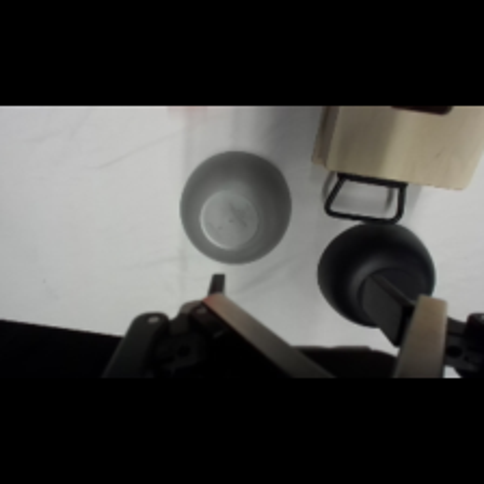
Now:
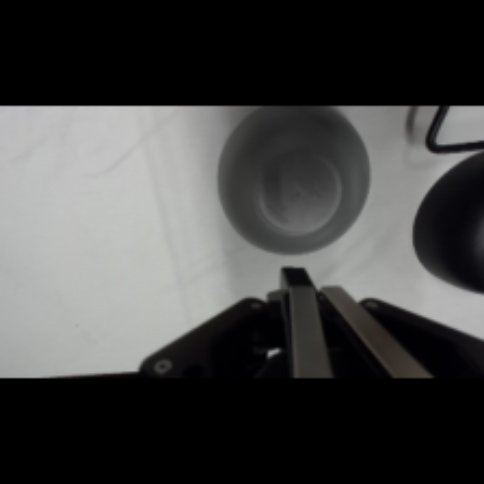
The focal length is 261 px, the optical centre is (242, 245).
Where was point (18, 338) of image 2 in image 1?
out of view
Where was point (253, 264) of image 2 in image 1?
[197, 264]
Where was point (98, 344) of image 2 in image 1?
[55, 300]
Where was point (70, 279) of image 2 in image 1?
[46, 241]
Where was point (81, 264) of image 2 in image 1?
[59, 231]
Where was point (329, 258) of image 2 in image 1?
[254, 273]
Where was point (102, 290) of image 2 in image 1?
[71, 256]
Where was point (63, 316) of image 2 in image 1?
[32, 269]
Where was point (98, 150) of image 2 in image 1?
[98, 149]
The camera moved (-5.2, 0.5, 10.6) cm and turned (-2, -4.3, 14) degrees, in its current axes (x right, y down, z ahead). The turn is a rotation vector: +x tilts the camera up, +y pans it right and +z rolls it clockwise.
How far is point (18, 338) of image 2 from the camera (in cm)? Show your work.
In image 1: out of view, so can't triangulate
Depth by eye ≈ 42.3 cm
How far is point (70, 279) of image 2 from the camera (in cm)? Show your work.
In image 1: (46, 241)
Lens distortion: small
Corrected for the turn = (46, 241) rotated by (2, 4.3, -14) degrees = (79, 275)
Disparity in x = 79 - 70 = 9 px, too small to triangulate
Depth by eye ≈ 37.9 cm
